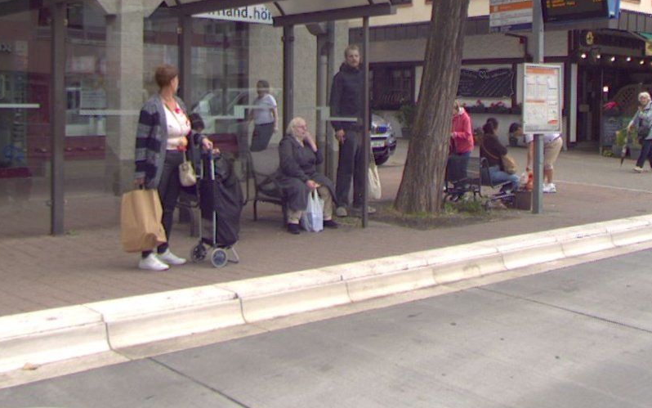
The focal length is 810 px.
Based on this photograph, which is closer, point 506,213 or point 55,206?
point 55,206

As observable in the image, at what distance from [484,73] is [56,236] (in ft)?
61.5

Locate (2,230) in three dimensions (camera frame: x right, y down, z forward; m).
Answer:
(-3.22, 0.26, 8.01)

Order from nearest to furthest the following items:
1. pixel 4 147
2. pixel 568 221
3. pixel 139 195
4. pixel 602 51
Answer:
pixel 139 195
pixel 568 221
pixel 4 147
pixel 602 51

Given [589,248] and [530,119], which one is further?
[530,119]

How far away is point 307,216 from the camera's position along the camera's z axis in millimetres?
8885

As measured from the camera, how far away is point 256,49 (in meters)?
15.0

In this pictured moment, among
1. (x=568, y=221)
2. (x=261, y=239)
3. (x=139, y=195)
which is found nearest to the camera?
(x=139, y=195)

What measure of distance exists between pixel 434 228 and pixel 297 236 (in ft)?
5.65

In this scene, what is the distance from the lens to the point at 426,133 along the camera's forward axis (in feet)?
33.4

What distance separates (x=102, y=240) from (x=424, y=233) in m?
3.23

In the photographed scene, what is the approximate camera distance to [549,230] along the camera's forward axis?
8.42 metres

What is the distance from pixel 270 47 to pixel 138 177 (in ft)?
30.7

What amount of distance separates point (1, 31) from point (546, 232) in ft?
27.9

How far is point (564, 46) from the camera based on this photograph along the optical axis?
2256 centimetres

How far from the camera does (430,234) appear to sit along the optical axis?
8.30 meters

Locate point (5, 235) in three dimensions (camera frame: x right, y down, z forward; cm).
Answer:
(-311, 29, 781)

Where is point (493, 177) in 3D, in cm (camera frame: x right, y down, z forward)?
(225, -36, 1110)

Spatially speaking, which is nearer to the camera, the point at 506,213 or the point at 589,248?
the point at 589,248

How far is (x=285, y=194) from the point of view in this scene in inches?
346

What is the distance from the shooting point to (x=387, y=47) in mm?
27450

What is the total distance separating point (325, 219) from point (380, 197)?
8.59 feet

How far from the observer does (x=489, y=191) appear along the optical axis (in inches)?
427
